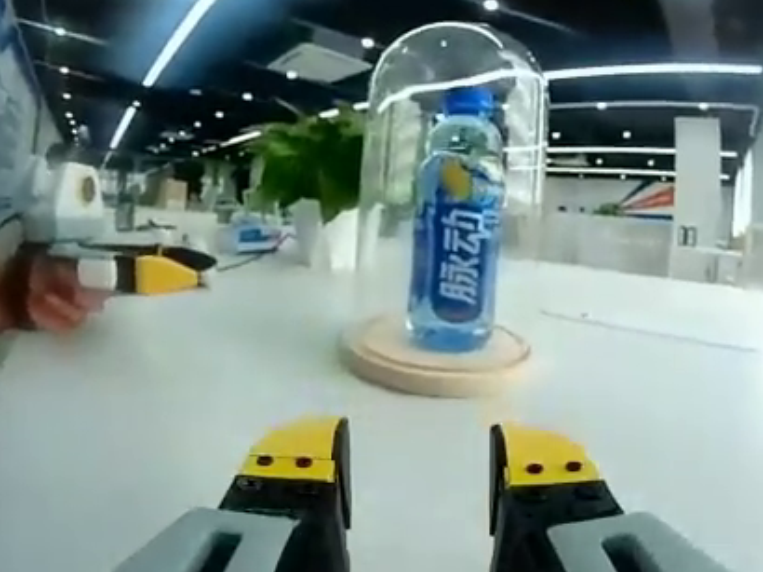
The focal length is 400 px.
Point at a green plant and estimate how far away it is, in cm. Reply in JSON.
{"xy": [307, 155], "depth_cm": 65.2}
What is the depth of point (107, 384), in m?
0.175
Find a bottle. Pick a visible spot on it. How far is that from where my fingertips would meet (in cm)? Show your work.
Where the fingertips would meet: pixel (455, 395), depth ≈ 12.8 cm
Bottle: pixel (462, 174), depth ≈ 28.3 cm
Ahead = object depth − fingertip depth = 28.3 − 12.8 = 15.5 cm
Right of the fingertips ≈ 1.8 cm
Down from the fingertips ≈ -9.8 cm
Distance = √(ahead² + right² + down²) = √(15.5² + 1.8² + (-9.8)²) = 18.4 cm
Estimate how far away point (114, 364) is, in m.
0.204
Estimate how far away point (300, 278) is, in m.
0.623
